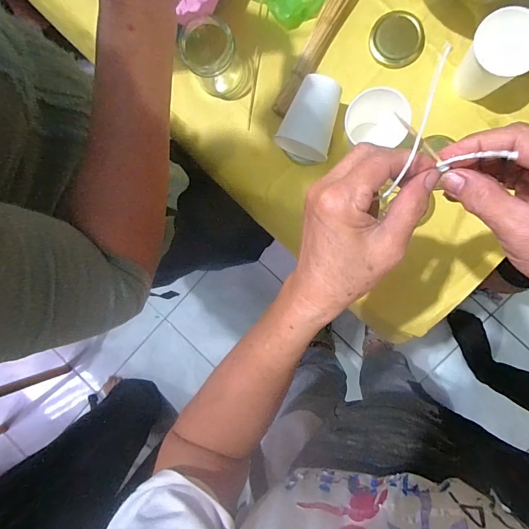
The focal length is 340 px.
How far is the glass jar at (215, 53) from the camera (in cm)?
46.0
